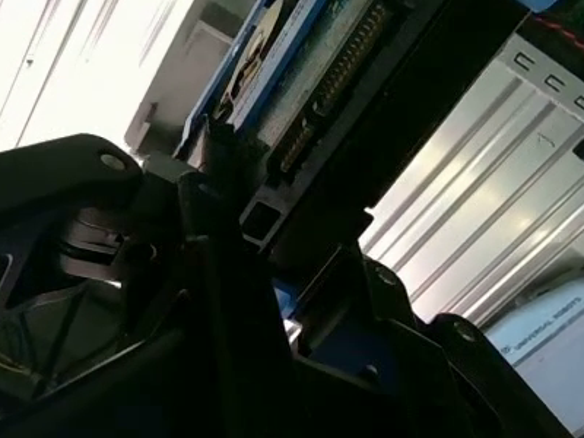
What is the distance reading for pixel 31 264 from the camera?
0.10 m

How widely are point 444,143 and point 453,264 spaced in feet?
0.45

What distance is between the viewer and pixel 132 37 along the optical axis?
0.47 m

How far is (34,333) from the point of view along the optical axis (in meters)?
1.56

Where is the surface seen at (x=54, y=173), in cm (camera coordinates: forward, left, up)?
(9.5, 4.0, 0.8)

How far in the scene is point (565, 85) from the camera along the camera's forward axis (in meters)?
0.32

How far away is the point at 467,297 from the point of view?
24.62 inches

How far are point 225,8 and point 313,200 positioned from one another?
36.7cm

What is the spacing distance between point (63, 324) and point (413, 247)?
1223 millimetres

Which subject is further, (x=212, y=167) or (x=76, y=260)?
(x=212, y=167)

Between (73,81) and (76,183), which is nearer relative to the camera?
(76,183)

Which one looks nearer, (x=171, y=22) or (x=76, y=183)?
(x=76, y=183)

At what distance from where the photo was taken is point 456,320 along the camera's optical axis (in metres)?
0.13

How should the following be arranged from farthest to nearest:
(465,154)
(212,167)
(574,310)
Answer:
(574,310) → (465,154) → (212,167)

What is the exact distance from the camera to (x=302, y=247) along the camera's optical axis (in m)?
0.13

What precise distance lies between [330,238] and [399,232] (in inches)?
18.05

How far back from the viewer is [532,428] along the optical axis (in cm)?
10.3

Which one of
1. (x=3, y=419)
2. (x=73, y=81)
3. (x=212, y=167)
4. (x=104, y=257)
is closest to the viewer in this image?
(x=3, y=419)

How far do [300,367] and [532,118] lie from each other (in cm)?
49.4

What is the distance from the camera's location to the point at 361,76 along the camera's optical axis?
115 millimetres

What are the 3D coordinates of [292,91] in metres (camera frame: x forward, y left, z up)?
(0.138, 0.000, 0.030)

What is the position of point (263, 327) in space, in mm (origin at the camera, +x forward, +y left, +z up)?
(84, 4, -16)

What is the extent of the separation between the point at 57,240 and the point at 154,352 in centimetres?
3.4
